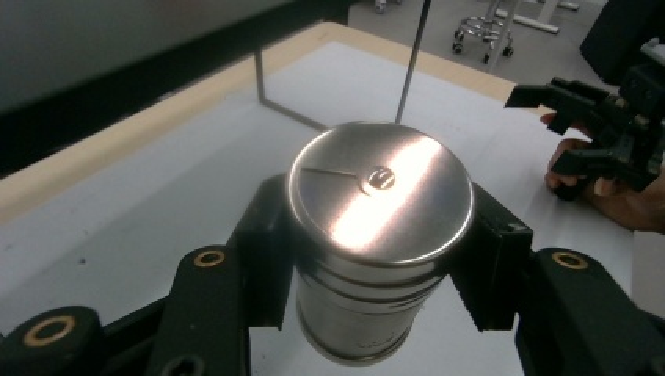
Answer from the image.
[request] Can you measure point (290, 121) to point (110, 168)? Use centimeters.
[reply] about 21.4 centimeters
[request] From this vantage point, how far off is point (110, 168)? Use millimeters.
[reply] about 367 millimeters
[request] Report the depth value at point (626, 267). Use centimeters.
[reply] about 32.8 centimeters
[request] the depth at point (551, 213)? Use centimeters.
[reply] about 36.8 centimeters
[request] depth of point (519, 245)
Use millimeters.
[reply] about 64 millimeters
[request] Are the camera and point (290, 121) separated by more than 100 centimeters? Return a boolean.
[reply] false
